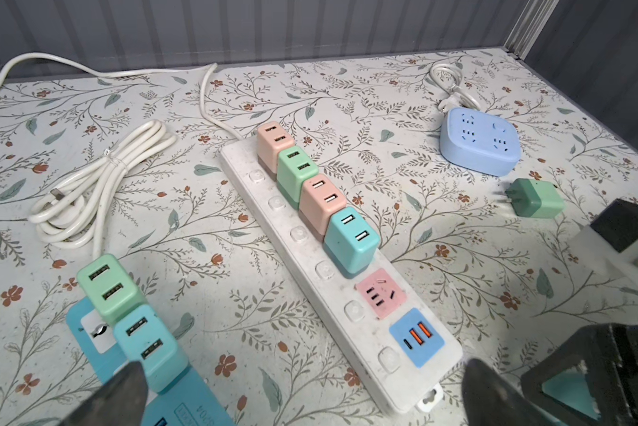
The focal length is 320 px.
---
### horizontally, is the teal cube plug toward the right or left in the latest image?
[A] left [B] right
B

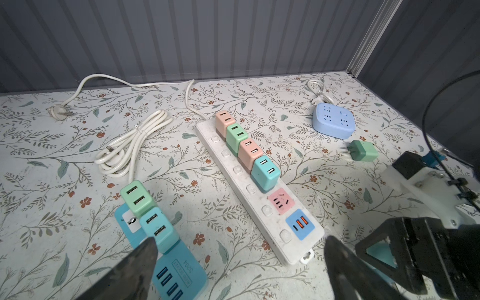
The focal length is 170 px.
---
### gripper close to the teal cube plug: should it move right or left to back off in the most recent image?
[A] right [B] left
B

